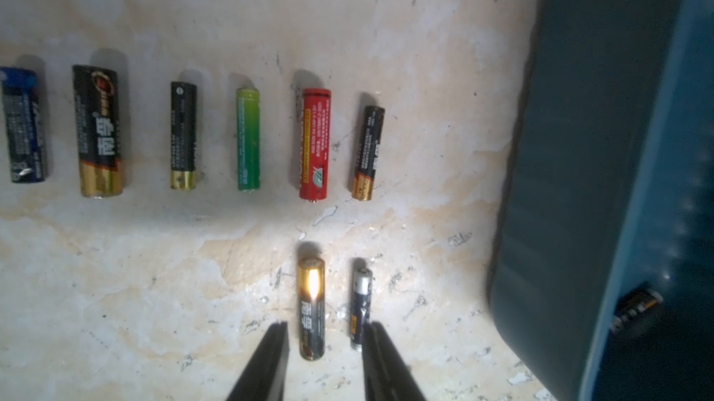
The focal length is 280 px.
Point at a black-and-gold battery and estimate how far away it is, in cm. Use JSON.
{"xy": [310, 265], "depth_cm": 13.7}
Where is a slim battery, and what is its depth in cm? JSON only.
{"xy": [247, 97], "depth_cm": 11.9}
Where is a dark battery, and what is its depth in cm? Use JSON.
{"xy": [19, 80], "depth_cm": 10.5}
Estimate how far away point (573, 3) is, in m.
0.122
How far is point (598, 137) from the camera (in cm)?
10.1
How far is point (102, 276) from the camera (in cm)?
13.0
